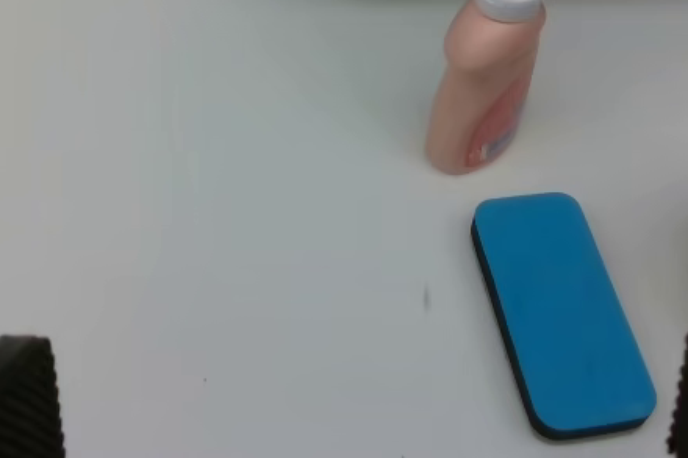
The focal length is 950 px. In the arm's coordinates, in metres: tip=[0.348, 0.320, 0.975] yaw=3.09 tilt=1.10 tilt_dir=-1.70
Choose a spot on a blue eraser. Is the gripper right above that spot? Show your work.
Blue eraser: at (565, 313)
Going straight down, the gripper lands: below the image
Gap right in the image ~ 0.131 m
Gap up in the image ~ 0.145 m
Image right, in the arm's axes = (cos(yaw), sin(yaw)) = (cos(3.09), sin(3.09)) = (-0.999, 0.052)
Image up, in the arm's axes = (-sin(yaw), cos(yaw)) = (-0.052, -0.999)
Move = gap right * image right + gap up * image up = 0.131 * (-0.999, 0.052) + 0.145 * (-0.052, -0.999) = (-0.138, -0.138) m
Goal = tip + move = (0.348, 0.320) + (-0.138, -0.138) = (0.210, 0.182) m
Distance to move = sqrt((-0.138)**2 + (-0.138)**2) = 0.195 m
Lined up (within 0.02 m)? 0.195 >= 0.02, so no
